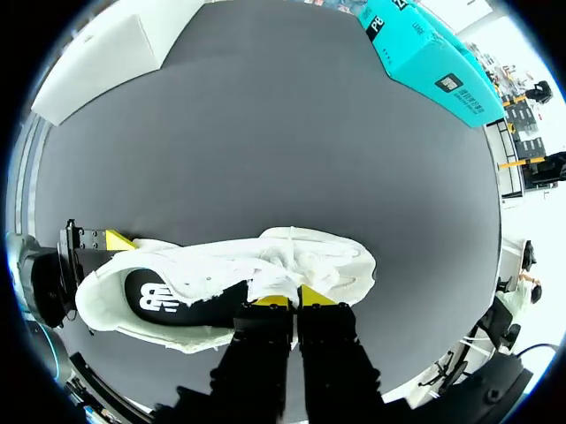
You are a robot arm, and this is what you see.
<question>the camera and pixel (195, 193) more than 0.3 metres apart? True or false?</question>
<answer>false</answer>
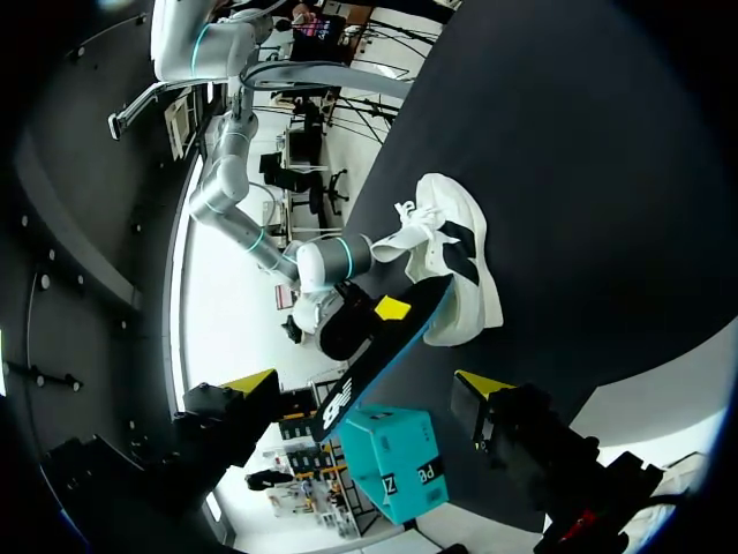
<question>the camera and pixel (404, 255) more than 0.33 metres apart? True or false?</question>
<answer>true</answer>
